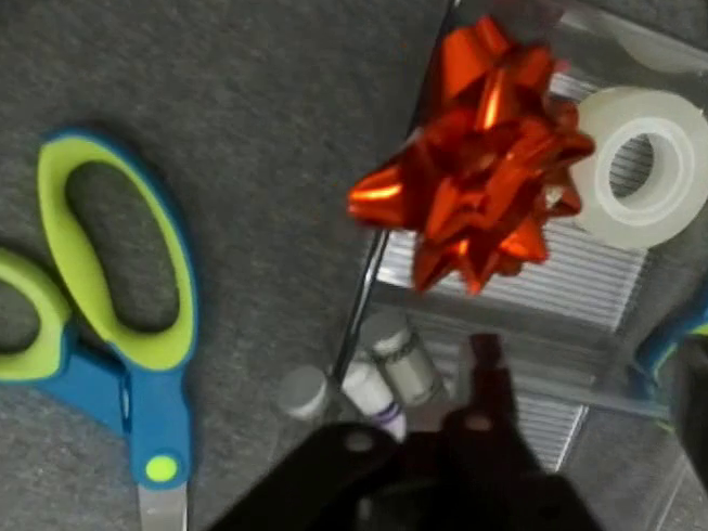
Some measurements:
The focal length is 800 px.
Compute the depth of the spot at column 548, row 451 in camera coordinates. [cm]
Maybe 31cm.

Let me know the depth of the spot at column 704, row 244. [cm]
I'd estimate 29cm.

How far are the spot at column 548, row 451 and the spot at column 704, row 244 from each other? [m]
Roughly 0.10m in a straight line.

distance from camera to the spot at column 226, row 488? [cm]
30cm from the camera.

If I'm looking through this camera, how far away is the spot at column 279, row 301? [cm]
Its depth is about 28cm.

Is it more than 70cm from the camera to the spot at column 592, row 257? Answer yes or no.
No

